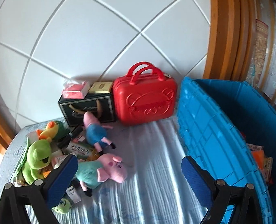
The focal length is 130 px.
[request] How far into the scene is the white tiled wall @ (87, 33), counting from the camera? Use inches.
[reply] ~18.9 inches.
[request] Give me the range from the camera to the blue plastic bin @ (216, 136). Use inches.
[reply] ~10.3 inches.
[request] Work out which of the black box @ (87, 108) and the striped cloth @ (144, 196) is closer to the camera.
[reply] The striped cloth.
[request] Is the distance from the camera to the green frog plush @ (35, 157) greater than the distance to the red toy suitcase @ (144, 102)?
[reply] No.
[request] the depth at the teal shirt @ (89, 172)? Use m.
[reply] ~0.368 metres.
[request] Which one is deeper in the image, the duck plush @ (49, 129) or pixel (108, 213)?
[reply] The duck plush @ (49, 129).
